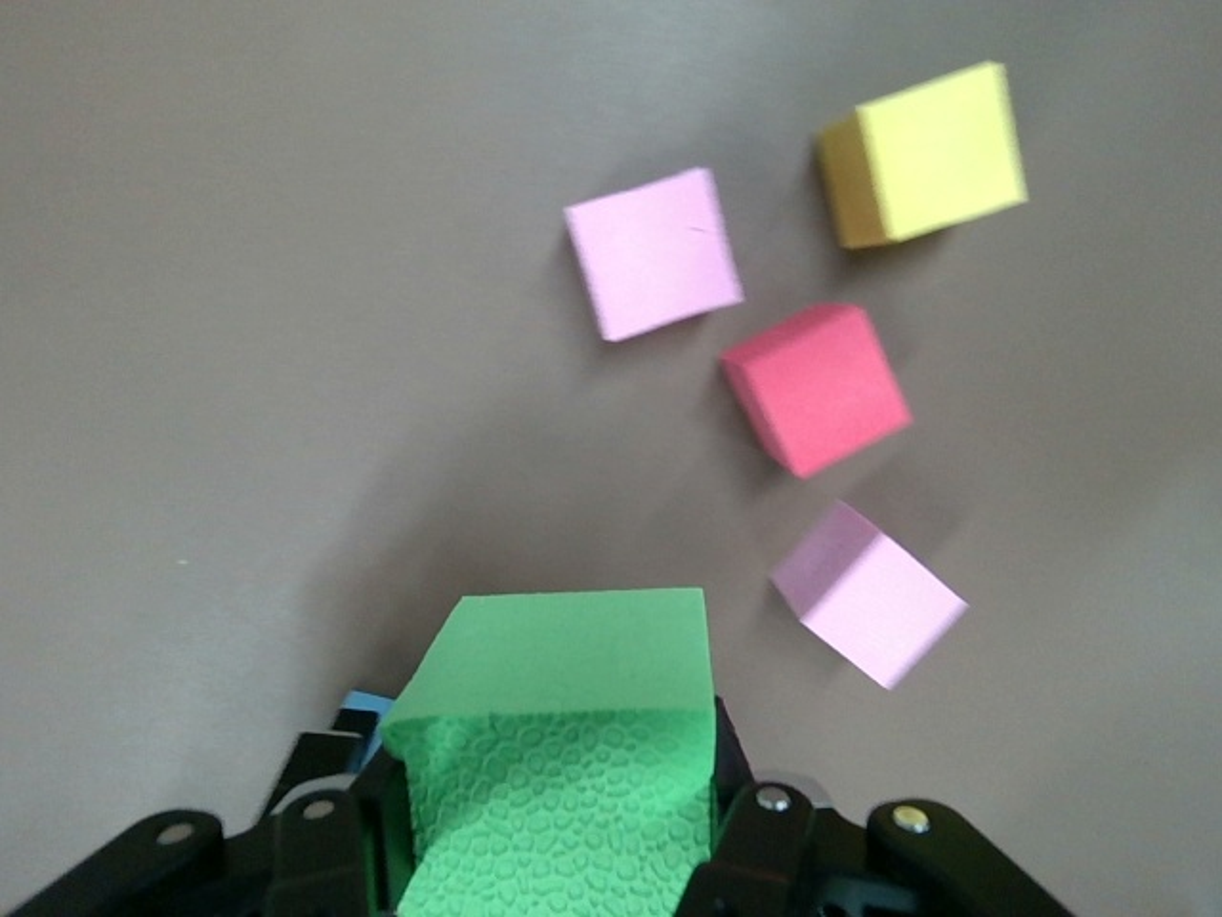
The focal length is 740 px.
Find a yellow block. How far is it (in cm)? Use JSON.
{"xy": [925, 153], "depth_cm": 32.3}
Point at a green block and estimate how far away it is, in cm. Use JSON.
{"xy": [558, 736], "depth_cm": 12.9}
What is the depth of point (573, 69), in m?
0.357
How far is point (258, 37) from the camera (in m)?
0.344
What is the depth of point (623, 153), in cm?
36.8
